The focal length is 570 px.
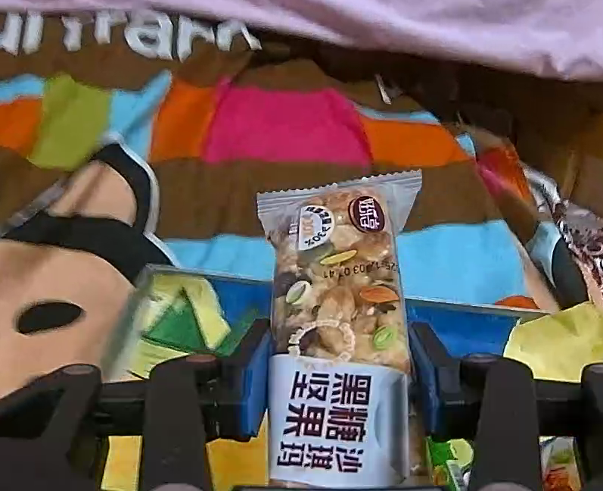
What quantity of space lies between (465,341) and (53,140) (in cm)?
34.0

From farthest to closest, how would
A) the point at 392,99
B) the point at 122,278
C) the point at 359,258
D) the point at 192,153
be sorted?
the point at 392,99
the point at 192,153
the point at 122,278
the point at 359,258

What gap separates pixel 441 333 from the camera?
0.389 meters

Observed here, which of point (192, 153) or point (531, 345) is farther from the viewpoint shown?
point (192, 153)

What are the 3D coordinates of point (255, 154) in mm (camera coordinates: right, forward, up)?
(-38, 456, 74)

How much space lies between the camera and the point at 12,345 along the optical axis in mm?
302

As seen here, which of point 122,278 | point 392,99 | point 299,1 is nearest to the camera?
point 122,278

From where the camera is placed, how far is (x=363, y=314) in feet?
0.435

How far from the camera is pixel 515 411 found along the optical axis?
0.080 metres

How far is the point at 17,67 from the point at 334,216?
400 mm

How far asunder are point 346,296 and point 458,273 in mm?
332

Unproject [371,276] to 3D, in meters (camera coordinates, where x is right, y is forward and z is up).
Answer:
(0.018, 0.141, -0.008)

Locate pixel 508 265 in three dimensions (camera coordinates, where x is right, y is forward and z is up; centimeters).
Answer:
(17.7, 46.1, -1.9)

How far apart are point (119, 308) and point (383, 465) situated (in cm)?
28.3

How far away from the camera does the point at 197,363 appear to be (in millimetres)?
104

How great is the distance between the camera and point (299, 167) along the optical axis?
46.1cm

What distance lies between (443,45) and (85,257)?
16.17 inches

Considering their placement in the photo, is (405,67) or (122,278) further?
(405,67)

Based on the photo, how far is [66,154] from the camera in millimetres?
392

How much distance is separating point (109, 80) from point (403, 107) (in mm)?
304

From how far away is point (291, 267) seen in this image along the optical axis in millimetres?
147

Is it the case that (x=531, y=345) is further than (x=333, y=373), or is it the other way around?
(x=531, y=345)

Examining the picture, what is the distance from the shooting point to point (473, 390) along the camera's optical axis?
0.333ft
